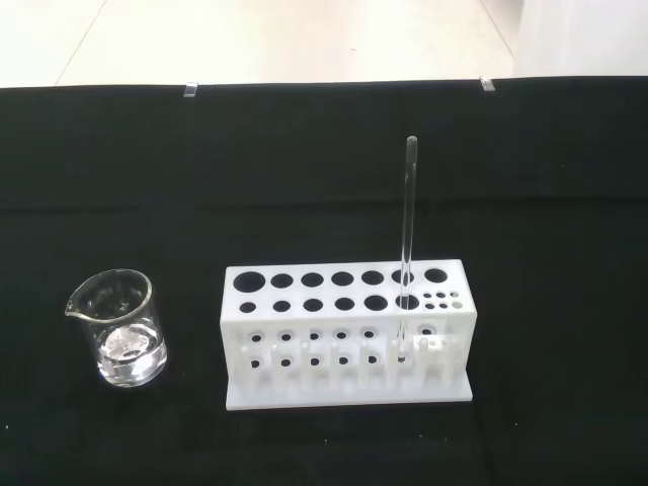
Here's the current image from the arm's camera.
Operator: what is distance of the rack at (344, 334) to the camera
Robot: The distance between the camera and the rack at (344, 334) comes out to 0.593 m.
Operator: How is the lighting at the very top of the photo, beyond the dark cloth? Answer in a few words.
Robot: Very bright, nearly washed out
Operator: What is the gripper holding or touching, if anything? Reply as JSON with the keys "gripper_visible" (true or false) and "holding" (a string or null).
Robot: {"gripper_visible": false, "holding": null}
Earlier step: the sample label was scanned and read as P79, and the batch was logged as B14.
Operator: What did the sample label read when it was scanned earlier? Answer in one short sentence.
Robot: The sample label read P79.
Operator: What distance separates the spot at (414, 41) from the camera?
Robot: The distance from the camera to the spot at (414, 41) is 2.845 m.
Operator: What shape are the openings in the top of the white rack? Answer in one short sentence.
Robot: The openings are round.
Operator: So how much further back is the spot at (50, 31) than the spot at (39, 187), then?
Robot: The distance from the camera to the spot at (50, 31) minus the distance to the spot at (39, 187) comes out to 2.060 m.
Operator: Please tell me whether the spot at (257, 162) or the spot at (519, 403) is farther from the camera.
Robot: Out of the spot at (257, 162) and the spot at (519, 403), the one further from the camera is the spot at (257, 162).
